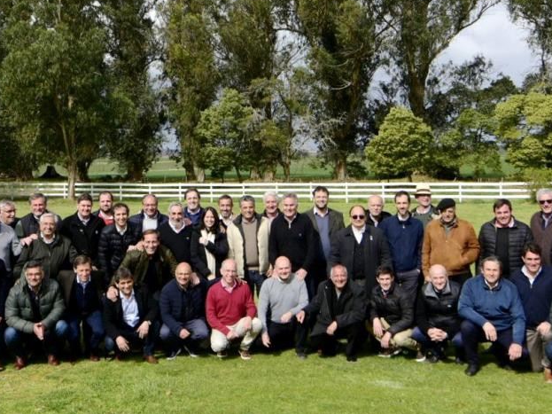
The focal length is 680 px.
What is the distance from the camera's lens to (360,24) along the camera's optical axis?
38.0 metres

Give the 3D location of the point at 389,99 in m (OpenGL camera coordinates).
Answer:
(7.13, 6.80, -43.26)

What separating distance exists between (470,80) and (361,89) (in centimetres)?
661

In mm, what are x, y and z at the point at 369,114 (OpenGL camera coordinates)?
(5856, 5852, -43319)

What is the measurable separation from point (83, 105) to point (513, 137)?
2278cm

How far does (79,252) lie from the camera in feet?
27.0

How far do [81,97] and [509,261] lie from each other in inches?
1213

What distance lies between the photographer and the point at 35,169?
43012 mm

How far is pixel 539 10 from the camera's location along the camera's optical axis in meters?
36.6

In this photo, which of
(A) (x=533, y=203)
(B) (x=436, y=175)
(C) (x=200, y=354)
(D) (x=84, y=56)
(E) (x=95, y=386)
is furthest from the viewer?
(B) (x=436, y=175)

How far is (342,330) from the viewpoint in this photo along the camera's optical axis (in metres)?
7.89

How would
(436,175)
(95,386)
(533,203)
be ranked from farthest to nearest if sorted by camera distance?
(436,175) → (533,203) → (95,386)

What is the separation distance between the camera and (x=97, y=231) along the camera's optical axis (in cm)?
867

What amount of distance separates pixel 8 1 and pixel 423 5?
78.7ft

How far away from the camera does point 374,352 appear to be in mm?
8191

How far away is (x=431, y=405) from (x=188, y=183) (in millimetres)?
32742

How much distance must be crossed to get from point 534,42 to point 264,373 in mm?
36396

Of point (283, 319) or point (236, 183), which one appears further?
point (236, 183)

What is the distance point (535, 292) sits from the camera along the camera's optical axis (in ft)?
23.9

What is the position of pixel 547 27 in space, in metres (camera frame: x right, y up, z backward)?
(14.72, 9.77, -37.47)

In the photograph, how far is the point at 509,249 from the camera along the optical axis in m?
7.75

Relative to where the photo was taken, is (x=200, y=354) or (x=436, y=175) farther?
(x=436, y=175)

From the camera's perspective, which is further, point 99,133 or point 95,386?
point 99,133
